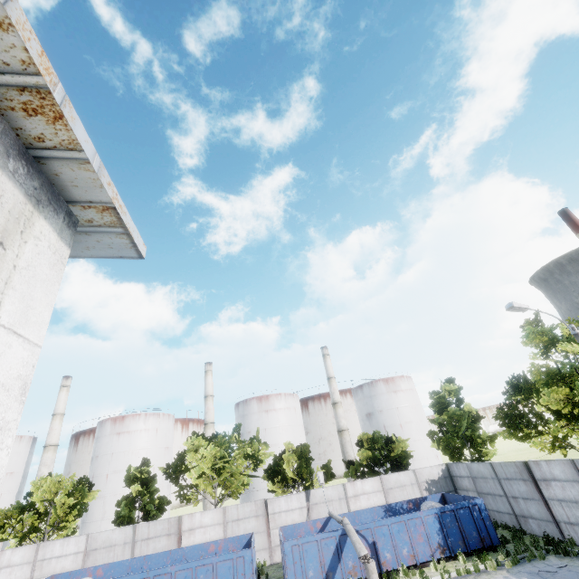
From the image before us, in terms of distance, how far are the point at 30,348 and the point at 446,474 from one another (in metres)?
29.9

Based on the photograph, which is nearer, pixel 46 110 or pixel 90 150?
pixel 46 110

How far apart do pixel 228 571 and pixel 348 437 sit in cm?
4183

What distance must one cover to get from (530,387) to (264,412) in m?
40.8

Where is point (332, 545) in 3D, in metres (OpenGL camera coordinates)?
(2.26, -13.42, -15.20)

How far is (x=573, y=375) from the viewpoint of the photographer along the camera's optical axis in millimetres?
15656

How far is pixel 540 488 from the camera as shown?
52.7ft

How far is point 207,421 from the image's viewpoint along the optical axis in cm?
5238

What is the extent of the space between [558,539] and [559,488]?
2.28 m

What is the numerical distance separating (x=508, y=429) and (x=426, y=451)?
1358 inches

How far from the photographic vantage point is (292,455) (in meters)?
23.5

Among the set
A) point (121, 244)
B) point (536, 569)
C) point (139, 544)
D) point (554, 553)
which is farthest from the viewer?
point (139, 544)

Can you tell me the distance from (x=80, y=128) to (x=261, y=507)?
2597cm

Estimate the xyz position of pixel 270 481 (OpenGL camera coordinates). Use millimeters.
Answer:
(-1471, -15253, -22969)

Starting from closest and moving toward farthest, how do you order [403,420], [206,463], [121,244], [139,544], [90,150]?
1. [90,150]
2. [121,244]
3. [139,544]
4. [206,463]
5. [403,420]

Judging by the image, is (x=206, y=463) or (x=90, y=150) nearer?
(x=90, y=150)

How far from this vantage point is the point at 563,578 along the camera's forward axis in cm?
1185

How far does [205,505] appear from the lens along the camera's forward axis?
45969mm

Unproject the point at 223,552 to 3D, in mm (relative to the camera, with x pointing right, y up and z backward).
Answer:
(-4124, -16298, -17953)

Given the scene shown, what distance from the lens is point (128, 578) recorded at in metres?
14.0

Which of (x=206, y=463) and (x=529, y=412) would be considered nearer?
(x=529, y=412)

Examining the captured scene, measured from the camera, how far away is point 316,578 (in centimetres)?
1448

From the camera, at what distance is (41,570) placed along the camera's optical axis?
18828 millimetres
